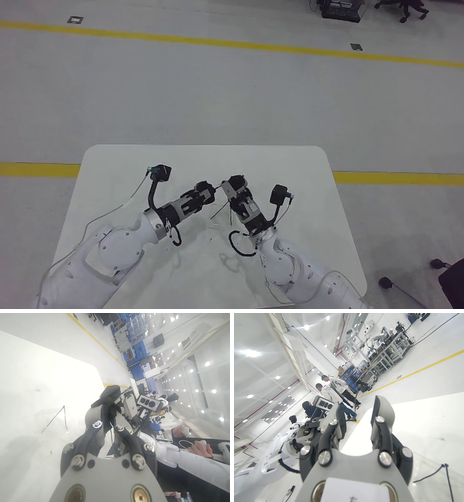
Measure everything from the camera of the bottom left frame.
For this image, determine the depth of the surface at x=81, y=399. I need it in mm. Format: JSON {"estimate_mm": 426}
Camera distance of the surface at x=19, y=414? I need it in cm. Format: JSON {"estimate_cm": 21.7}
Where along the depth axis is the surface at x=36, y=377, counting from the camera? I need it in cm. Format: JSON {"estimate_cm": 27.9}
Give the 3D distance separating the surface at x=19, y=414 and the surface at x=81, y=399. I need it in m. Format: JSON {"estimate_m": 0.235}
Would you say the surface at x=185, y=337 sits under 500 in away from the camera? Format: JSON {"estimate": true}
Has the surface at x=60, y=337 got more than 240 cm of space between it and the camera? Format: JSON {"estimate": false}
